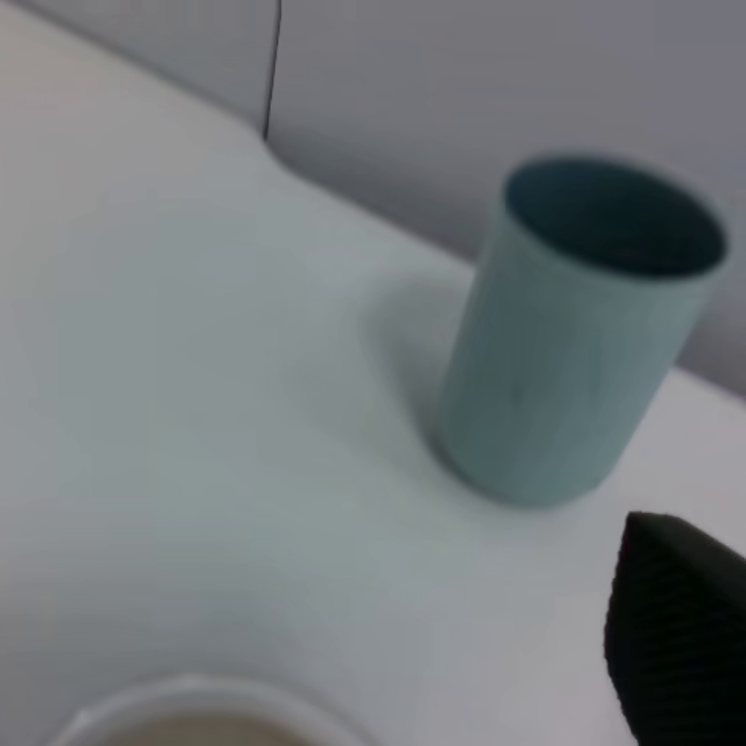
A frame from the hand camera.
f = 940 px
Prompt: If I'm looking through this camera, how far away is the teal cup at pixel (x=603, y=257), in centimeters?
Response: Roughly 32.6 centimeters.

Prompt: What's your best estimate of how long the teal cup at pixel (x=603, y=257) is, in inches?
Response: I'd say 4.7 inches.

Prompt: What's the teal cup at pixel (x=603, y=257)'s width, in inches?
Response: I'd estimate 2.5 inches.

